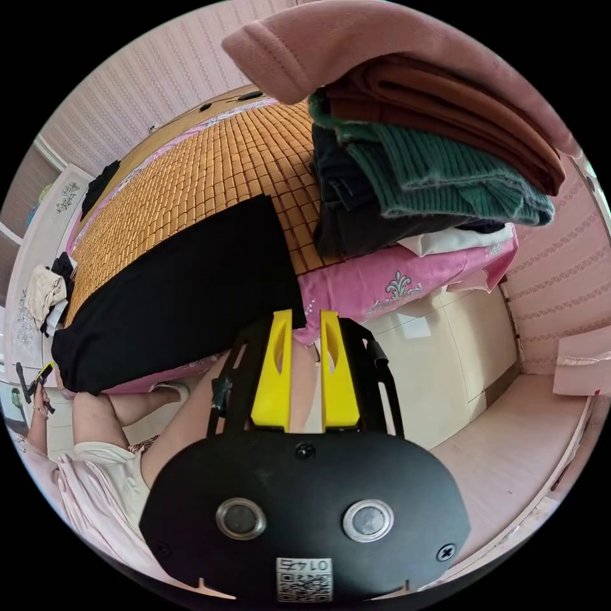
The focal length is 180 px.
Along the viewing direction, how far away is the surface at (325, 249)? That's 21.5 centimetres.
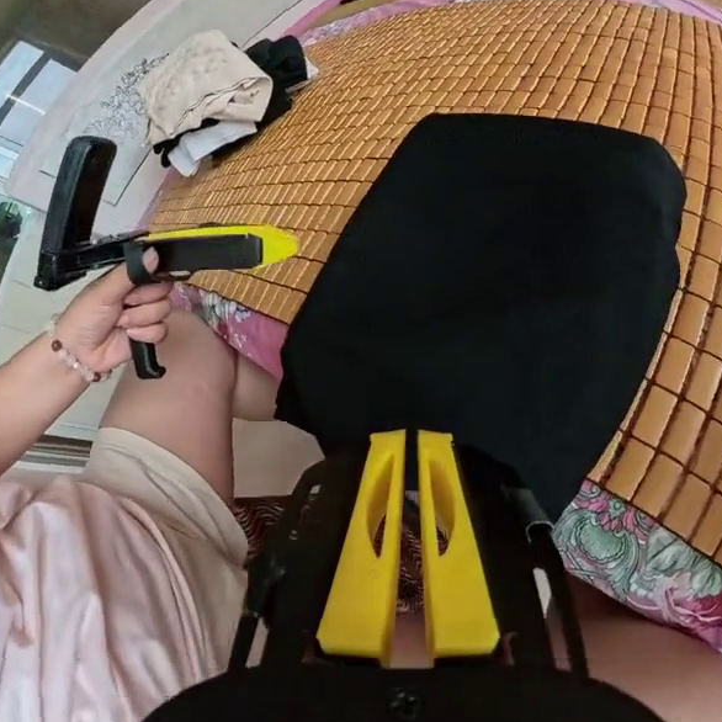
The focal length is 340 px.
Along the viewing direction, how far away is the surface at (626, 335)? That's 17.9 centimetres.
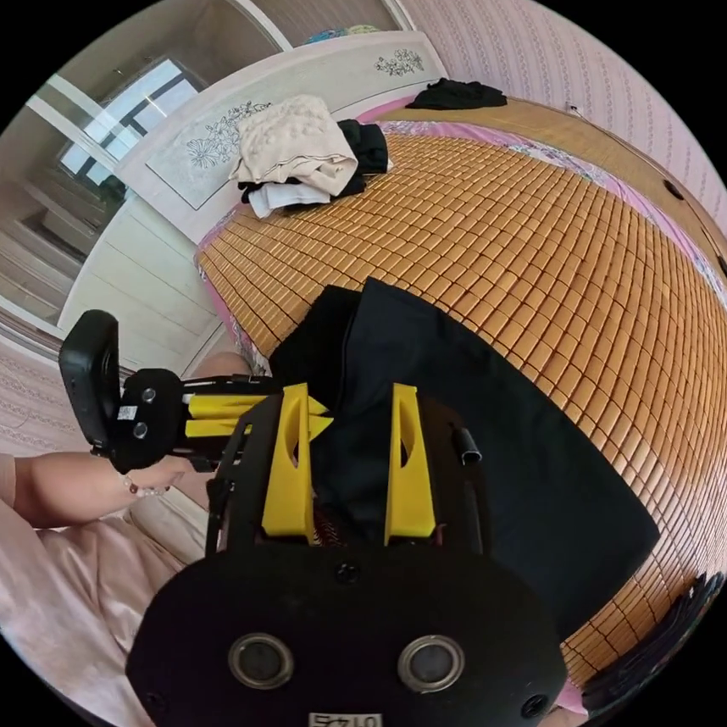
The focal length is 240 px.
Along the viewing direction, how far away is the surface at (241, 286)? That's 42.5 centimetres.
